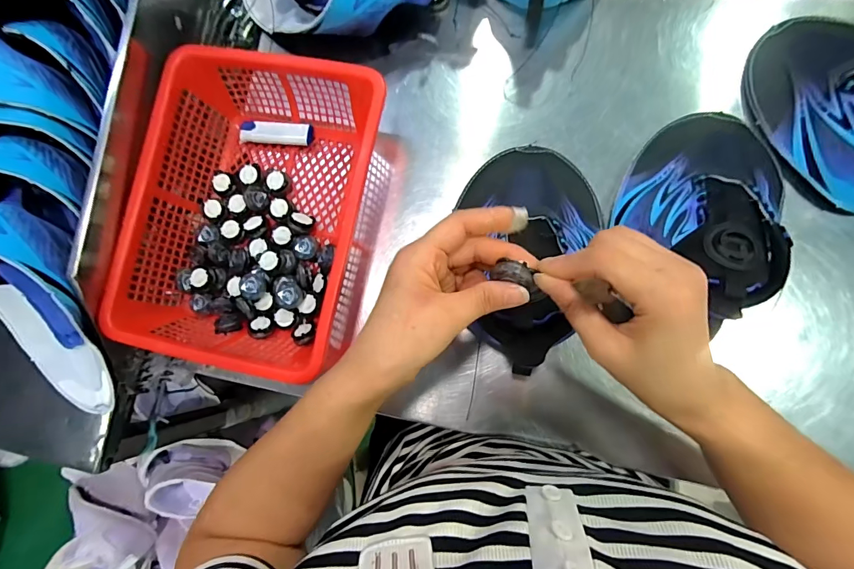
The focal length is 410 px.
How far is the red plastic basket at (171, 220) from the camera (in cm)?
43.0
